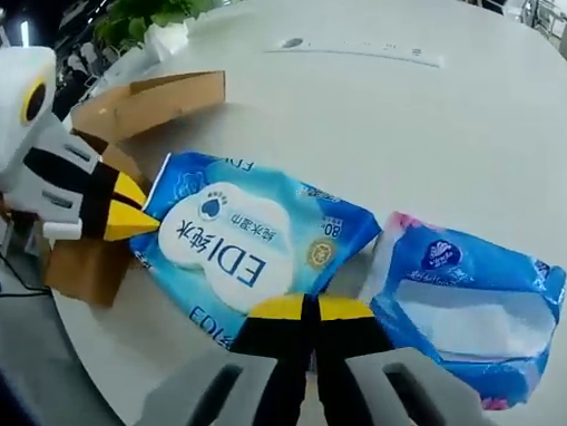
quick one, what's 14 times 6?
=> 84
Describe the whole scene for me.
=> A white table holds a blue EDI wipes pack and, to its right, a blue tissue-style pack with a white panel. A second gripper with yellow tips reaches in from the left near an open brown cardboard box, while yellow-tipped jaws show at the bottom. A green plant is visible at the top of the frame.
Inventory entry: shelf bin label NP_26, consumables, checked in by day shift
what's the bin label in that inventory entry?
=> NP_26
Tell me whether the spot at (195, 245) is closer to the camera than the spot at (144, 26).
=> Yes.
Please tell me the depth of the spot at (250, 157) as seen from the camera.
=> 22.5 cm.
the pack near (246, 251) or the spot at (289, 60) nearer to camera
=> The pack near (246, 251).
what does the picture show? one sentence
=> Two yellow-tipped robot grippers are near two blue soft packs on a white table, with an open cardboard box on the left.
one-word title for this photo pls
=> Wipes
